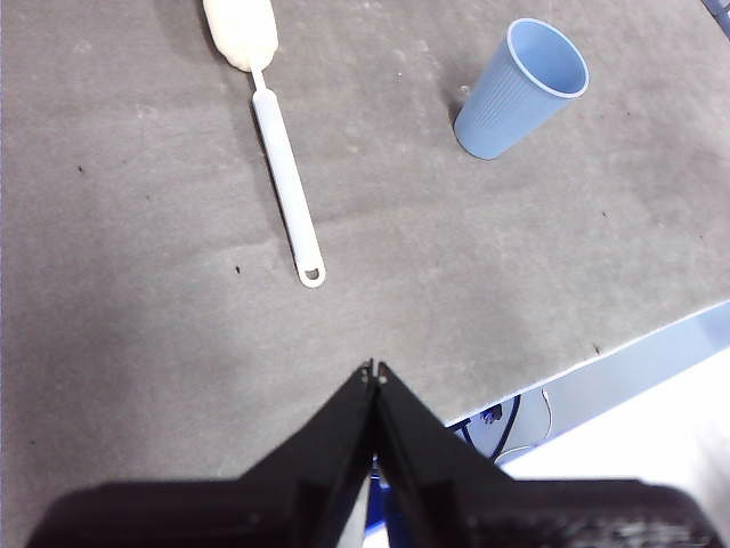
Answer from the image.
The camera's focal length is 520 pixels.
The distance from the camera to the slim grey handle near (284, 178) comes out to 0.39 m.
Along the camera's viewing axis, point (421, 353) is 0.40 m out.
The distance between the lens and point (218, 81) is 0.43 m.
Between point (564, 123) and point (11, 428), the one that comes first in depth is point (11, 428).
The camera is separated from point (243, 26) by 0.40 m.
